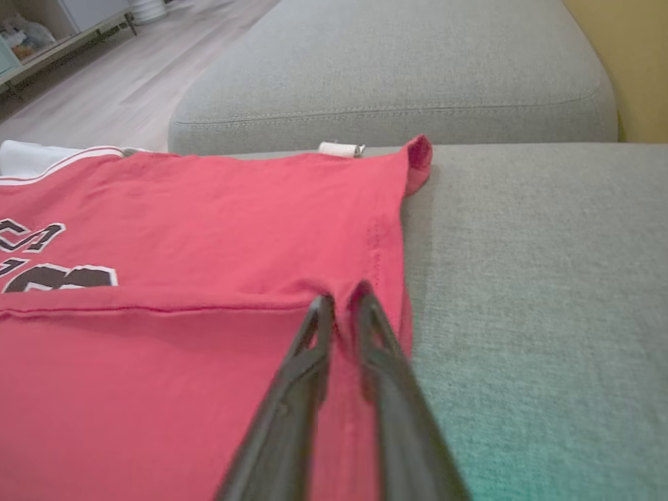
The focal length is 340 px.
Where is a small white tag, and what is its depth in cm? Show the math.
Location: (329, 148)
Opposite edges: (319, 148), (363, 152)
Apparent span = sqrt((363 - 319)^2 + (152 - 148)^2) = 44 px
Physical span: about 3.2 cm
Depth = focal length * physical span / apparent span = 340 * 3.2 / 44 = 24.7 cm
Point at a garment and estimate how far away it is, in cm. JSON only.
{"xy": [81, 385], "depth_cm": 13.3}
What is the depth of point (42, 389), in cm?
13.3
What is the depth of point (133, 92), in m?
1.54
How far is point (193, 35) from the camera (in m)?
2.02
